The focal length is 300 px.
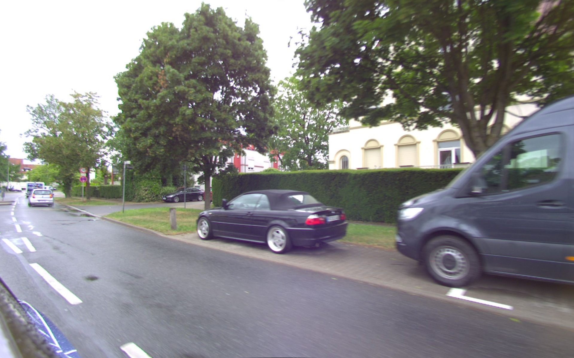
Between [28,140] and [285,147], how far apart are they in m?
28.1

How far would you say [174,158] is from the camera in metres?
14.8

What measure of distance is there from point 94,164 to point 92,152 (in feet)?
7.55

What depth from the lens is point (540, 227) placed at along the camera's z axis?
12.0ft

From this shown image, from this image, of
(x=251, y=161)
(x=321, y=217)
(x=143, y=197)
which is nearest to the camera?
(x=321, y=217)

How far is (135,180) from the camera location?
29.9 m

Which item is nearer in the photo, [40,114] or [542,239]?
[542,239]

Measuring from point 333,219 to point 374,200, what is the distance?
286 inches

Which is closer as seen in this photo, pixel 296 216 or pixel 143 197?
pixel 296 216

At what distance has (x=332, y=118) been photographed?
30099mm

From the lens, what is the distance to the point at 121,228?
35.8 ft

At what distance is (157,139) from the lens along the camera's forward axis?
12.7 metres

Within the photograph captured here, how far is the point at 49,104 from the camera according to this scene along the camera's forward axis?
36.8 m

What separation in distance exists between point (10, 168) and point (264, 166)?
63.6 meters

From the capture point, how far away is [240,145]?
17129mm

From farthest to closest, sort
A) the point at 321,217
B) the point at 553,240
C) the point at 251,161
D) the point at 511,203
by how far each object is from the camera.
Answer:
1. the point at 251,161
2. the point at 321,217
3. the point at 511,203
4. the point at 553,240

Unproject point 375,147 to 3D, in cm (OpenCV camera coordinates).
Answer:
(674, -214, 2151)

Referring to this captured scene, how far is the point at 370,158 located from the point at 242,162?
28001mm

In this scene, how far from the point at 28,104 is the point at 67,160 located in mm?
11024

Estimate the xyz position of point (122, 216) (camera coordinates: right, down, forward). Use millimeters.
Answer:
(-7837, 1817, 14617)

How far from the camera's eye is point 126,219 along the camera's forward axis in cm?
1296

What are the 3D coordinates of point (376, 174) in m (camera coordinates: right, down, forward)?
(4.14, -0.15, 13.14)

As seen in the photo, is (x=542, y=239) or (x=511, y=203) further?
(x=511, y=203)
